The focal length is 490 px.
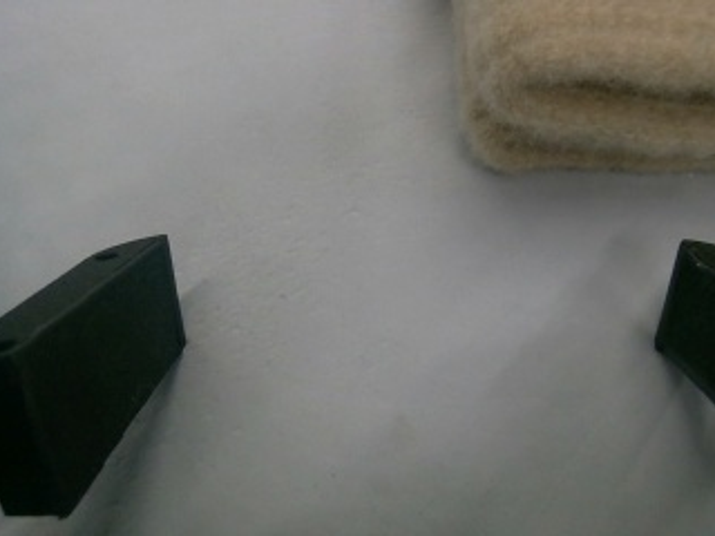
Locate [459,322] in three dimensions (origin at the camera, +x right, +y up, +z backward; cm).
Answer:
(2.1, -1.1, -9.7)

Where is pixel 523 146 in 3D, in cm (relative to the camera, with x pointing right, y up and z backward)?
(3.5, 2.5, -9.9)

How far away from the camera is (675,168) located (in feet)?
0.352

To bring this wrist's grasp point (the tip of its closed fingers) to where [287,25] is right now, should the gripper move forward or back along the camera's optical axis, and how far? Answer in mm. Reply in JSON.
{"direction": "forward", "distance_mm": 21}

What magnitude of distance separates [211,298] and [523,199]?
71 millimetres

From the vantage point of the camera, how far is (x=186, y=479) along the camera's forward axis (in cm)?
8.9

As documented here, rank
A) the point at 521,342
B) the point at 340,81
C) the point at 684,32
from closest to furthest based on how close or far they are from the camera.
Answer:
1. the point at 684,32
2. the point at 521,342
3. the point at 340,81

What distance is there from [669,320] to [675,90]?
0.040 m

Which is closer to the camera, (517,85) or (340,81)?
(517,85)

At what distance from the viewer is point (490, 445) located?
3.46 inches

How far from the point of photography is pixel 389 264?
103 mm

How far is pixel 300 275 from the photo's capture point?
0.103 m

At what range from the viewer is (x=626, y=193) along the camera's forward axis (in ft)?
0.354

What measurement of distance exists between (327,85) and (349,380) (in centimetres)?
7.4

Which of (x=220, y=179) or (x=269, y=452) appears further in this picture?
(x=220, y=179)

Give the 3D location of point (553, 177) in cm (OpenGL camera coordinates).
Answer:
(4.6, 2.1, -11.0)

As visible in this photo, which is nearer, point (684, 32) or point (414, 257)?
point (684, 32)

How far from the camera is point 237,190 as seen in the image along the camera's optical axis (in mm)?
112

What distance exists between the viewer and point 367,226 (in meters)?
0.107

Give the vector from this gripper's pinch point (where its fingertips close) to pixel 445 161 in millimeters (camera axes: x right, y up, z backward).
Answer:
(4, 27, -2)

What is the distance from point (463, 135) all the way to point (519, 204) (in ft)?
0.073

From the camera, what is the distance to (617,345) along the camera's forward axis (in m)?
0.094

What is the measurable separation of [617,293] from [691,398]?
0.024 m

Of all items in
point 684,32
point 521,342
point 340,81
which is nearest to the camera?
point 684,32

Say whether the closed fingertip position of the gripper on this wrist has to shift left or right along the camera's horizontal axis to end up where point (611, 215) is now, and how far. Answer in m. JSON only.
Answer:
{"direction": "right", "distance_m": 0.040}

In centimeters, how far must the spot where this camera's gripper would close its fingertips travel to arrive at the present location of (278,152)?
4.6

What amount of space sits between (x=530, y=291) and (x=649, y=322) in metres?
0.025
